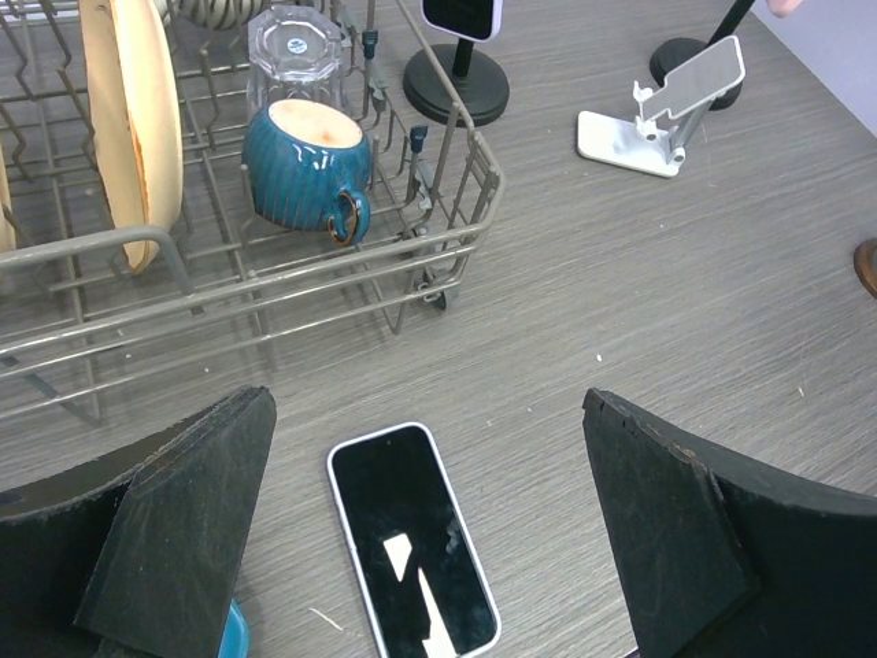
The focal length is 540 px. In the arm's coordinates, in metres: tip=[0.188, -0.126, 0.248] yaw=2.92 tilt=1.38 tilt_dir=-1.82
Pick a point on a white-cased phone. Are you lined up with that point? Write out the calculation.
White-cased phone: pixel (413, 542)
Going straight down, the gripper lands at: (376, 526)
Error right in the image ≈ 0.024 m
Error up in the image ≈ -0.009 m
Image right, in the arm's axes = (cos(yaw), sin(yaw)) = (cos(2.92), sin(2.92)) = (-0.976, 0.220)
Image up, in the arm's axes = (-sin(yaw), cos(yaw)) = (-0.220, -0.976)
Move = error right * image right + error up * image up = 0.024 * (-0.976, 0.220) + (-0.009) * (-0.220, -0.976) = (-0.021, 0.014) m
Goal = tip + move = (0.188, -0.126) + (-0.021, 0.014) = (0.167, -0.112) m
Length of the move = sqrt((-0.021)^2 + 0.014^2) = 0.025 m
Lined up (within 0.02 m)? 0.025 >= 0.02, so no
